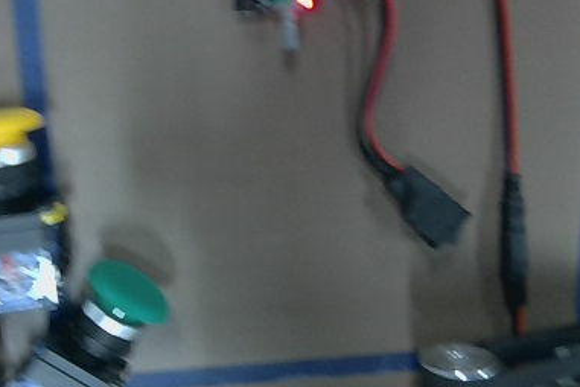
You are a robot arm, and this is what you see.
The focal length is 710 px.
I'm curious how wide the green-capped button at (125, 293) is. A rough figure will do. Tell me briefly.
Around 0.04 m, I'd say.
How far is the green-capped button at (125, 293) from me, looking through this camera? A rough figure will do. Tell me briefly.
0.28 m from the camera.
